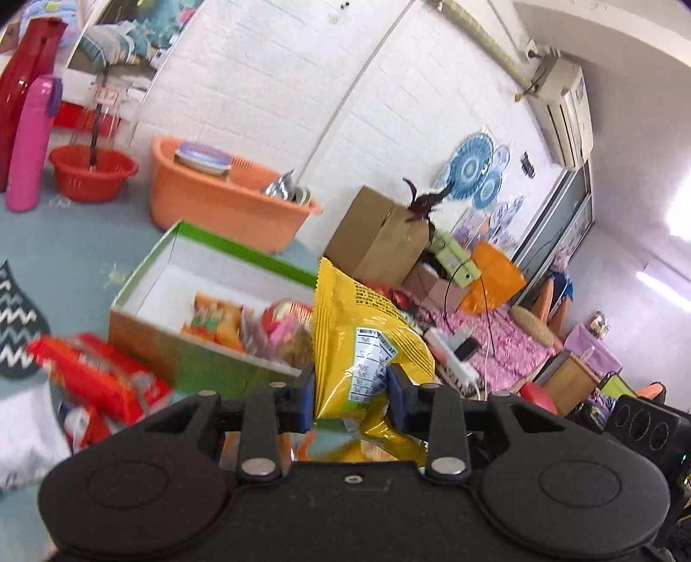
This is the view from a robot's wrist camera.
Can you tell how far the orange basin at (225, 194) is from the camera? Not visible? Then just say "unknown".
It's roughly 43.6 cm from the lens.
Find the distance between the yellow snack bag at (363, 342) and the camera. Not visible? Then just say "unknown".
Estimated at 14.0 cm.
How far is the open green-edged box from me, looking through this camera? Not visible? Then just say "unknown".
The open green-edged box sits about 37.0 cm away.
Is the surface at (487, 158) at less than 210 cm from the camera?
Yes.
